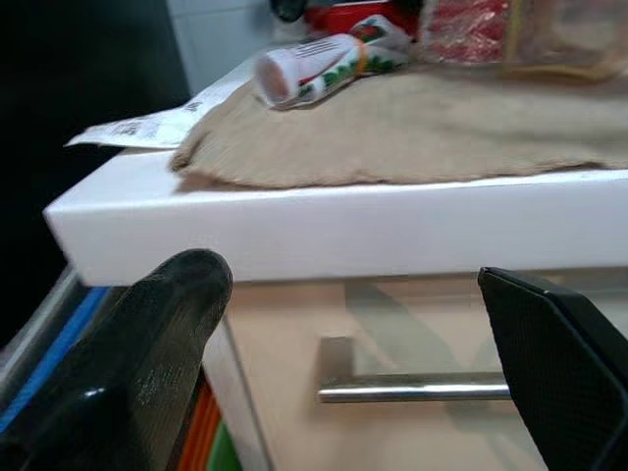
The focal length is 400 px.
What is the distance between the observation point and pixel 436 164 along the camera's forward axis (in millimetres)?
139

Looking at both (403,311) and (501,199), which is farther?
(403,311)

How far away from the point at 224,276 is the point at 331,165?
2.59 inches

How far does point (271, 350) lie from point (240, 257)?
0.218ft

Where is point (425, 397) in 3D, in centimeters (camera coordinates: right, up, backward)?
(4.5, -6.7, -16.2)

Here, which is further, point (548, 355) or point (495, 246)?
point (495, 246)

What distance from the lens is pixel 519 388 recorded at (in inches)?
3.24

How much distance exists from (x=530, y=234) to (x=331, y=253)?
67mm

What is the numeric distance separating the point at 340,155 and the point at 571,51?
5.95 inches

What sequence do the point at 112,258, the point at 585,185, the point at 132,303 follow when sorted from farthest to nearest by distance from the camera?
the point at 112,258 → the point at 585,185 → the point at 132,303

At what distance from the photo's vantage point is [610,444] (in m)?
0.060

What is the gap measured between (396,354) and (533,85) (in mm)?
159

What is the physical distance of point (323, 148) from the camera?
0.160 meters

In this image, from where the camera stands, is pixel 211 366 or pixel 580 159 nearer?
pixel 580 159

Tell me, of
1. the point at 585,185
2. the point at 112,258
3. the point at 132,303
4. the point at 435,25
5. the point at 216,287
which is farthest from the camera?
the point at 435,25

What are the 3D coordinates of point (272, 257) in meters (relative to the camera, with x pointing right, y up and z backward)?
(-0.016, -0.008, -0.143)

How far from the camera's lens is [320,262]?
0.143 m

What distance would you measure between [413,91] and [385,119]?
0.052 metres

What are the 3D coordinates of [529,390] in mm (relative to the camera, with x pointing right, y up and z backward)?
(43, -31, -79)

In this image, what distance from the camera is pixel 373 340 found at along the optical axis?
0.596ft

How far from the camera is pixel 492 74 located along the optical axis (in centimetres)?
24.3

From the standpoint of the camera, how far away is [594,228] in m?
0.129

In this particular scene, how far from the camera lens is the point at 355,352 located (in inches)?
7.33
